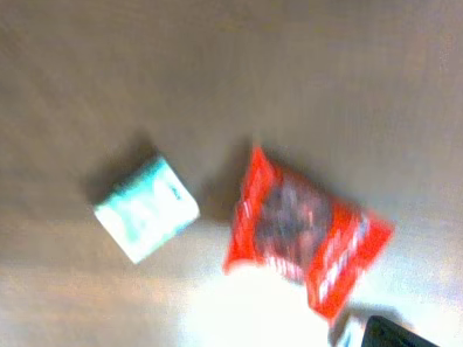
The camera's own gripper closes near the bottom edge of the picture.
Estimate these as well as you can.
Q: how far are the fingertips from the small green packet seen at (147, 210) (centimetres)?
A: 22.6
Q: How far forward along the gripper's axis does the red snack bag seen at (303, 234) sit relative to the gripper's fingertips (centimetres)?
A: 22.5
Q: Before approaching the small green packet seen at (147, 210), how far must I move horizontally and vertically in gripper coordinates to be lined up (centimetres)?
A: left 2.5, down 7.1
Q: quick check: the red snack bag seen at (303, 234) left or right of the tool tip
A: right
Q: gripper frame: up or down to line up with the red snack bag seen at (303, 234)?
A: down
